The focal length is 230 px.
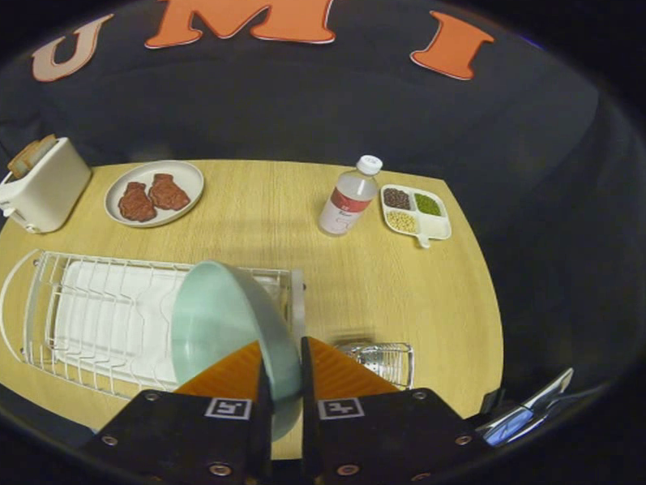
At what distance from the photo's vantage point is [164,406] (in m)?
0.050

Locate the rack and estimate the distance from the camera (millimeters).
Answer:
(79, 314), 177 millimeters

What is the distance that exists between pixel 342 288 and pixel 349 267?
4.0cm

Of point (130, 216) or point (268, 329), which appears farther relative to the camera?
point (130, 216)

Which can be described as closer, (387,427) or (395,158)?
(387,427)

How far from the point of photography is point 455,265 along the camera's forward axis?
0.465 metres

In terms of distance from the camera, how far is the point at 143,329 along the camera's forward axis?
0.217 metres

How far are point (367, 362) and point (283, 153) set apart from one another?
440mm

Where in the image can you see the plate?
(224,322)

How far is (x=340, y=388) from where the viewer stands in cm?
8.4

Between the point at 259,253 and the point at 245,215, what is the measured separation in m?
0.076

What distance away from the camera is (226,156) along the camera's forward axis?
45.1 cm

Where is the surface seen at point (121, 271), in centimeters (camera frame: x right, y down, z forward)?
(-29.4, 3.3, 23.8)

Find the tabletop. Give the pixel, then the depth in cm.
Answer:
(403, 289), 38.9 cm

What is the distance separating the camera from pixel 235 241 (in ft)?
1.100

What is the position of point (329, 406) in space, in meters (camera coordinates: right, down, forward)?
(0.006, 0.057, 0.066)

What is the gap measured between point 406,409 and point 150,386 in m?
0.305

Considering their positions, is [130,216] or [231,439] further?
[130,216]

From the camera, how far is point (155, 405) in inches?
1.90

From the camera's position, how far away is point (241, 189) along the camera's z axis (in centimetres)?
39.1
